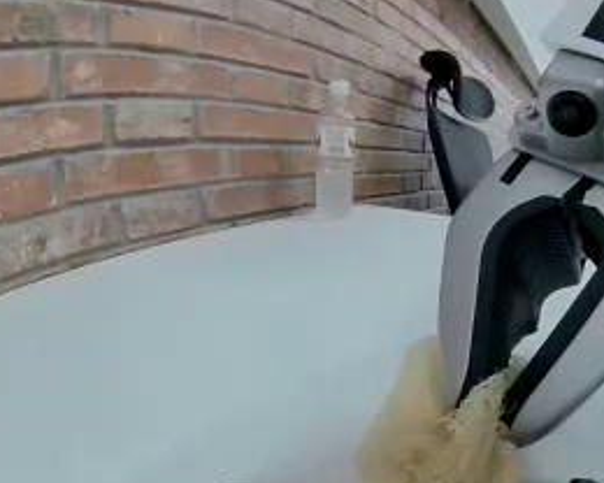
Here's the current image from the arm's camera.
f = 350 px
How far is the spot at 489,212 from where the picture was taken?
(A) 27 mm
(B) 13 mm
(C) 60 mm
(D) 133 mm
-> (D)
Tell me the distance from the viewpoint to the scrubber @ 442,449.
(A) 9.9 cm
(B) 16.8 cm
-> (A)
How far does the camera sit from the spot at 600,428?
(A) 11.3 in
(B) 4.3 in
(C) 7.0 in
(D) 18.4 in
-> (B)
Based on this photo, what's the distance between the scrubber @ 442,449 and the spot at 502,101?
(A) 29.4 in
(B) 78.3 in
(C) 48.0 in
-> (B)
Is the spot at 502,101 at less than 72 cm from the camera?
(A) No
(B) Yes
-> (A)
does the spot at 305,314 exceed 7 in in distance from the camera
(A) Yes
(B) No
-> (A)
